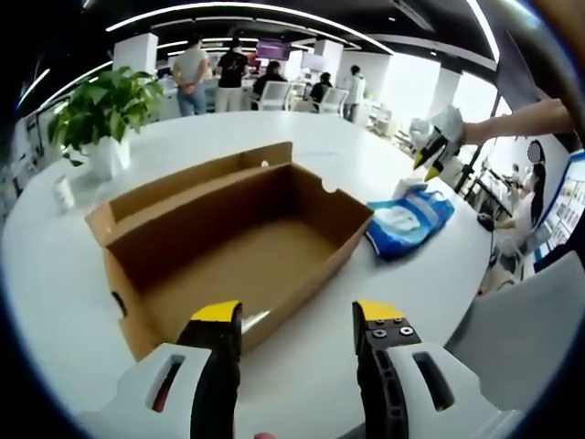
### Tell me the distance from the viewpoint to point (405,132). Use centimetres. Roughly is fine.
The depth is 379 cm.

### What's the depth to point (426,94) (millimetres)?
Somewhere near 3376 mm.

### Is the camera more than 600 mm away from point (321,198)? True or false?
false

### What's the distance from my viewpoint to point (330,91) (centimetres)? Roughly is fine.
Point (330,91) sits about 259 cm away.

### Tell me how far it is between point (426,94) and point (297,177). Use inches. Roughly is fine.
Just about 214 in.

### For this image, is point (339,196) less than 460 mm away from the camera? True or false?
true

